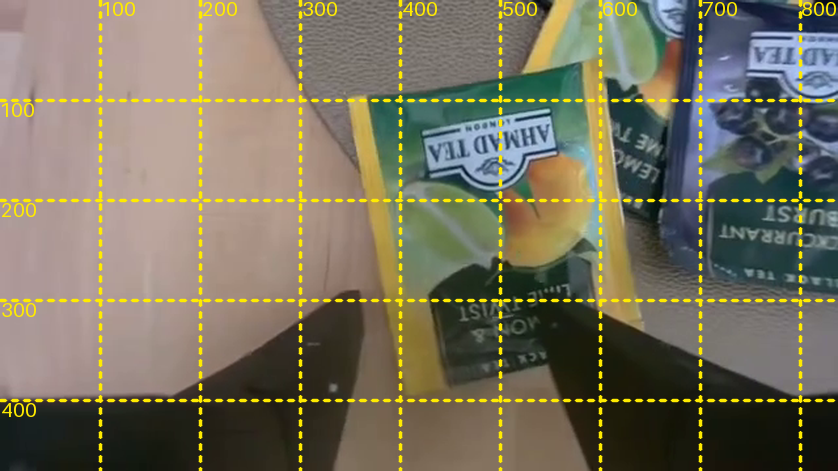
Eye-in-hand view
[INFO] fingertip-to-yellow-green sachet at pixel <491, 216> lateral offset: right by 0.7 cm
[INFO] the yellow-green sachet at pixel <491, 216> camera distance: 10.0 cm
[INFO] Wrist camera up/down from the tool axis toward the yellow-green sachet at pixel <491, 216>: up
